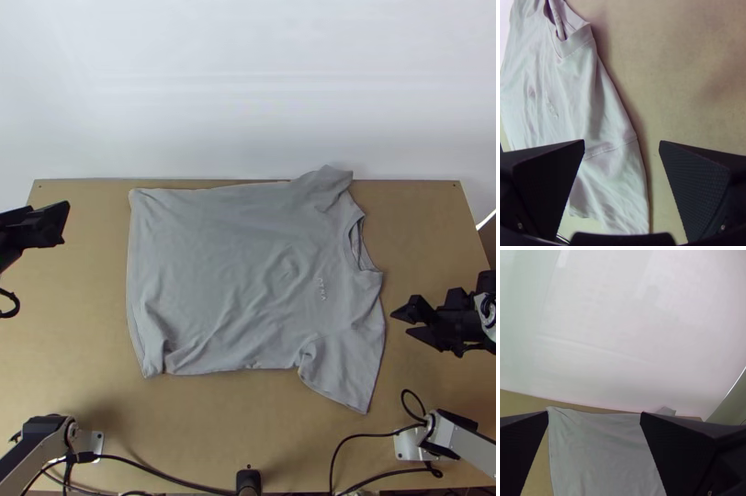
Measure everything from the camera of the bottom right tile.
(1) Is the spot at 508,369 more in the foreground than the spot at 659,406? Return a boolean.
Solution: true
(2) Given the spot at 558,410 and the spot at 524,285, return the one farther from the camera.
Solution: the spot at 558,410
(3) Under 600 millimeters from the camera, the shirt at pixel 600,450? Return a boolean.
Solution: true
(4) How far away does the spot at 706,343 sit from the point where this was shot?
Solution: approximately 643 millimeters
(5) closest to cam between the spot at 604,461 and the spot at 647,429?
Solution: the spot at 647,429
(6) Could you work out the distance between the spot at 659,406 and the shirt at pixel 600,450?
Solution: approximately 422 millimeters
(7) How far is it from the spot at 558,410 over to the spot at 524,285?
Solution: approximately 433 millimeters
